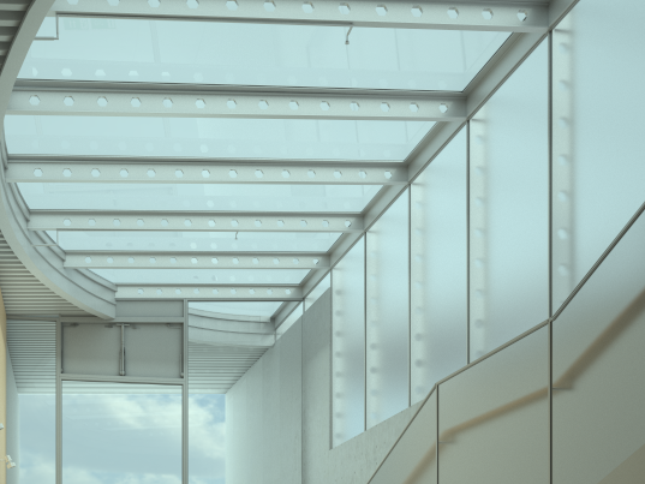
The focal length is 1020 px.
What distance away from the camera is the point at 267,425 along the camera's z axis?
16565 millimetres

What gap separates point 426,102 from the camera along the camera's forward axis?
11.0 m

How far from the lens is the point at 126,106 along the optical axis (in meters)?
10.3

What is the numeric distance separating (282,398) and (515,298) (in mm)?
7920

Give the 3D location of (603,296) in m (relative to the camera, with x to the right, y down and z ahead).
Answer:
(1.25, 0.24, 4.80)

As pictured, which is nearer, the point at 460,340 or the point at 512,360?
the point at 512,360

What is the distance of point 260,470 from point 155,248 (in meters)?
3.91

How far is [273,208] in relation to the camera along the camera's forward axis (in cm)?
1380

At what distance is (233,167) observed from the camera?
12.2m

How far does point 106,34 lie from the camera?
9.35m

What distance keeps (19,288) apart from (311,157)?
4.98 metres

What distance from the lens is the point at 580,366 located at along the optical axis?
4.89 m

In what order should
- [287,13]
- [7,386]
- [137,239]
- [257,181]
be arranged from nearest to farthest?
1. [287,13]
2. [257,181]
3. [137,239]
4. [7,386]

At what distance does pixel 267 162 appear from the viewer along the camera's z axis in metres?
12.3

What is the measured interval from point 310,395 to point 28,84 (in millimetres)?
7661

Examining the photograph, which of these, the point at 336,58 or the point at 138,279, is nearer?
the point at 336,58

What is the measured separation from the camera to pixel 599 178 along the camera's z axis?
8327mm

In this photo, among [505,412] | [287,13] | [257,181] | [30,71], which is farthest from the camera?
[257,181]

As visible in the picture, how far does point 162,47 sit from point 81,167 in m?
2.57

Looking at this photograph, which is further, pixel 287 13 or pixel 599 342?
pixel 287 13

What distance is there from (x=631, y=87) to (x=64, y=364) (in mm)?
10496

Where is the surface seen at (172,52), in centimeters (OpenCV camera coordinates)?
(-130, -154, 975)

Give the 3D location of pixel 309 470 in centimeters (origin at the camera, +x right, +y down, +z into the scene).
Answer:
(-17, 344, 1598)
